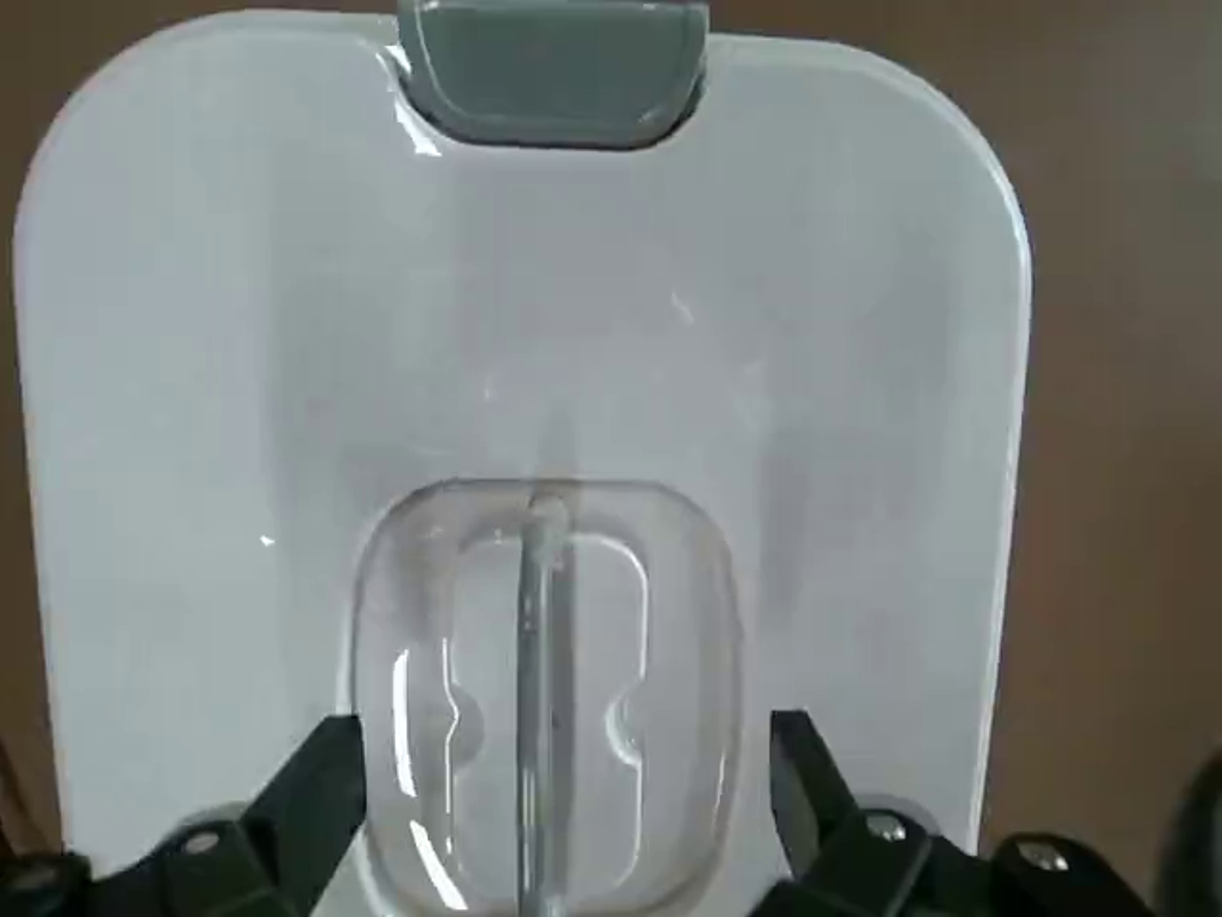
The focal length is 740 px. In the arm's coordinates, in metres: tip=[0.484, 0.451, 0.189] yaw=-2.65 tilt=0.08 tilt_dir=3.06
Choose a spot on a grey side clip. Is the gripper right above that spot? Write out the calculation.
Grey side clip: pixel (600, 75)
Going straight down, the gripper lands at: (571, 671)
Error right in the picture ~ 0.008 m
Error up in the picture ~ 0.133 m
Picture right, in the arm's axes = (cos(yaw), sin(yaw)) = (cos(-2.65), sin(-2.65)) = (-0.882, -0.472)
Picture up, in the arm's axes = (-sin(yaw), cos(yaw)) = (0.472, -0.882)
Move = error right * picture right + error up * picture up = 0.008 * (-0.882, -0.472) + 0.133 * (0.472, -0.882) = (0.056, -0.121) m
New position = tip + move = (0.484, 0.451) + (0.056, -0.121) = (0.540, 0.330) m
Distance to move = sqrt(0.056**2 + (-0.121)**2) = 0.133 m
Lined up (within 0.02 m)? 0.133 >= 0.02, so no
